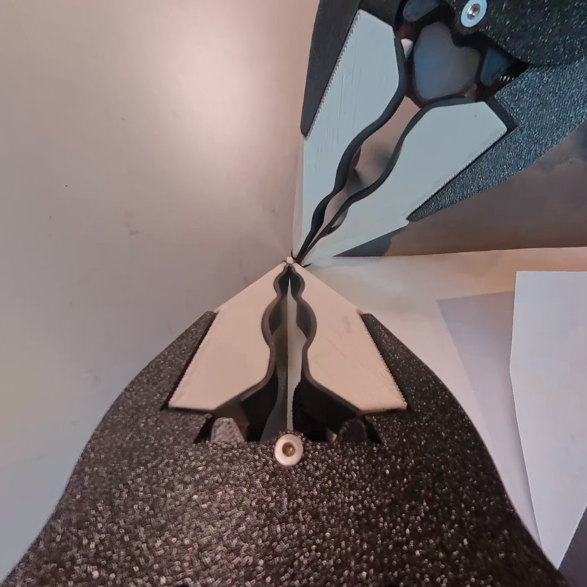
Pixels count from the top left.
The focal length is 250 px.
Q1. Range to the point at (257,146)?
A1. approx. 167 millimetres

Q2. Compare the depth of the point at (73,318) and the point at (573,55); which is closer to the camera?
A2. the point at (573,55)

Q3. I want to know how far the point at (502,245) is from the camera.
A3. approx. 165 millimetres

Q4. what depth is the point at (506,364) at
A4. approx. 152 millimetres

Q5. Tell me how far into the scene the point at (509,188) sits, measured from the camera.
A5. approx. 172 millimetres

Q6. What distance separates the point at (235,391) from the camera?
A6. approx. 68 millimetres

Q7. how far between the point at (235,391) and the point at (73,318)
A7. approx. 133 millimetres

